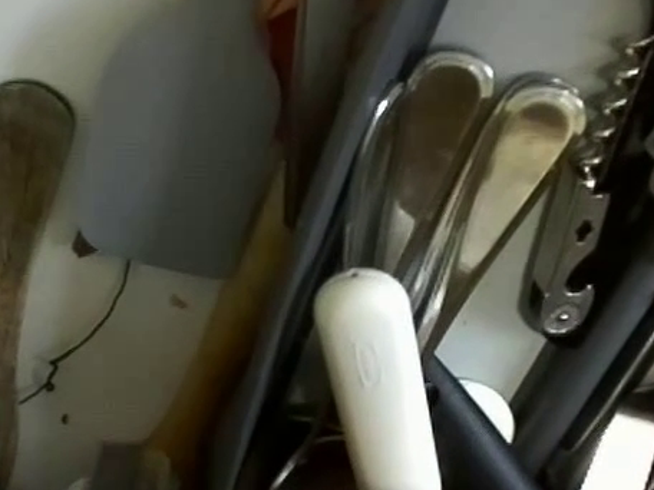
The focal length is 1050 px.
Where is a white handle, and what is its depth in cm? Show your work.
Pixel: (362, 303)
Opposite edges: (337, 404), (424, 386)
Apparent size = sqrt((424 - 337)^2 + (404 - 386)^2) = 89 px
Actual size: about 2.8 cm
Depth = focal length * actual size / apparent size = 1050 * 2.8 / 89 = 33.0 cm
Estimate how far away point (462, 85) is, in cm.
30.5
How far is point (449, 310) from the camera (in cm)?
34.3
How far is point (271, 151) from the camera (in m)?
0.329
